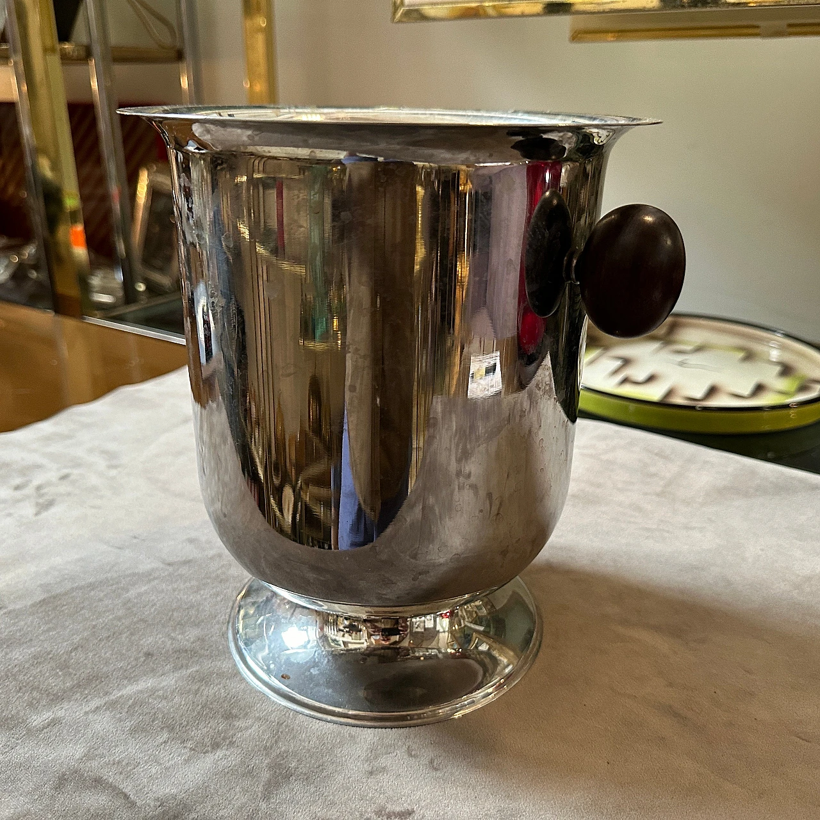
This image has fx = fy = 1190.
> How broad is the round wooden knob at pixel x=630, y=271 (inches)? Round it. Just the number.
2
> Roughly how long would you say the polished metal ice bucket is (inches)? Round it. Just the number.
9
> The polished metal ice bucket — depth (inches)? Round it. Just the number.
16
